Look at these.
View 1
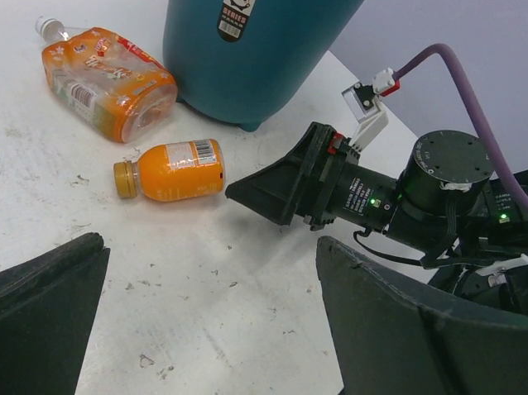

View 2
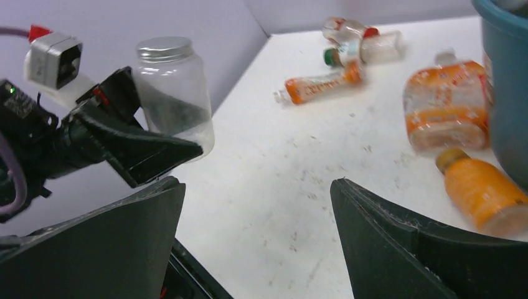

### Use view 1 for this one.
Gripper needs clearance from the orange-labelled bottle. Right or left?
Right.

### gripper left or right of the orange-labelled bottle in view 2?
Left.

